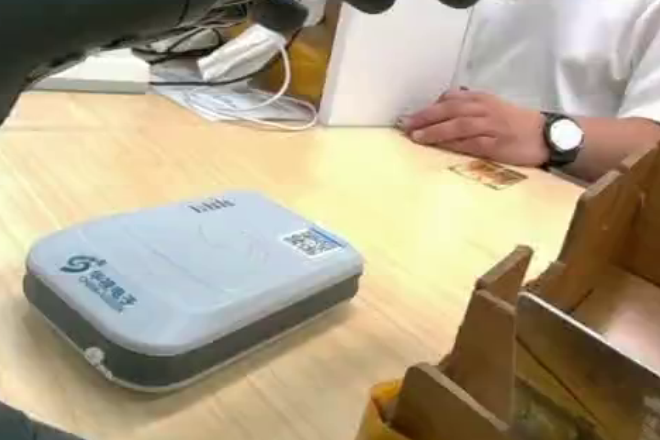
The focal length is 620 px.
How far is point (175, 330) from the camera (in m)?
0.198
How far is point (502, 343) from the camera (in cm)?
15.0
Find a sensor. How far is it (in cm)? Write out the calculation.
Position in the image: (188, 281)
Edges: (47, 320), (361, 257)
Size in the image = √((361 - 47)² + (320 - 257)²) = 320 px
Physical size ≈ 12.6 cm
Distance from the camera = focal length · physical size / size in the image = 620 · 12.6 / 320 = 24.4 cm
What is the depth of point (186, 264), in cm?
23.3
